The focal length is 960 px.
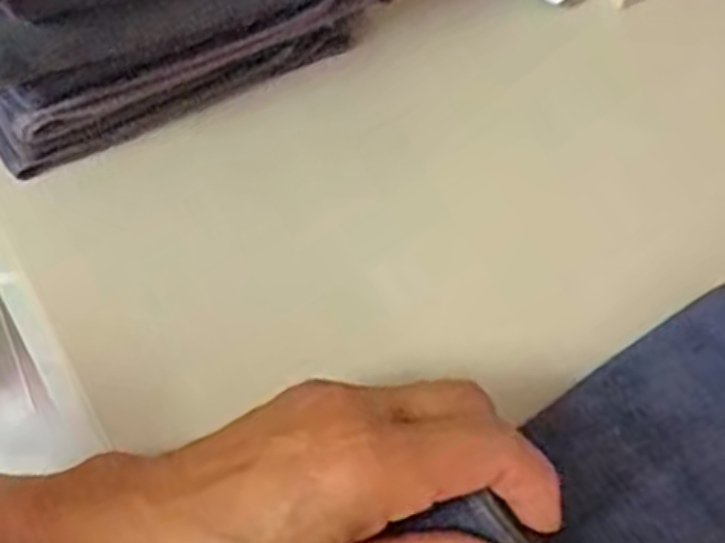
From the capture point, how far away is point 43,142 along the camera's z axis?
1.208 ft

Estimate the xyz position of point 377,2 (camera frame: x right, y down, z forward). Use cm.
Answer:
(0.5, -11.7, 42.7)

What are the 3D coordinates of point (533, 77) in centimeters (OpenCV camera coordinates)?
(17.1, -20.2, 105.5)

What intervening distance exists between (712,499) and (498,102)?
2.548 ft

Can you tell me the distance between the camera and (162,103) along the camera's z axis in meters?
0.393

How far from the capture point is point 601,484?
34.3 centimetres

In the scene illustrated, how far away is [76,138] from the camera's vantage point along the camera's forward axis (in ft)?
1.239

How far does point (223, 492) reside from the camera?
27.4cm

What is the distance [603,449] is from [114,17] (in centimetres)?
22.7

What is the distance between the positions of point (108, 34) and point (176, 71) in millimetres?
45

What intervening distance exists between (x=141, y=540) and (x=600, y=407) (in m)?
0.171

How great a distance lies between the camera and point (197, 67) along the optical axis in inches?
15.15

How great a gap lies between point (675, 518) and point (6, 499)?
0.720 feet

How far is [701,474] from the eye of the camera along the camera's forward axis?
35.3cm

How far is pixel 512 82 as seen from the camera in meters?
1.071

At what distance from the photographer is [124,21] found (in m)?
0.339

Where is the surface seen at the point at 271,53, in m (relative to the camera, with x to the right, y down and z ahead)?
(-0.039, -0.093, 0.408)

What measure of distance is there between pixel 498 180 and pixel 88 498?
0.898m
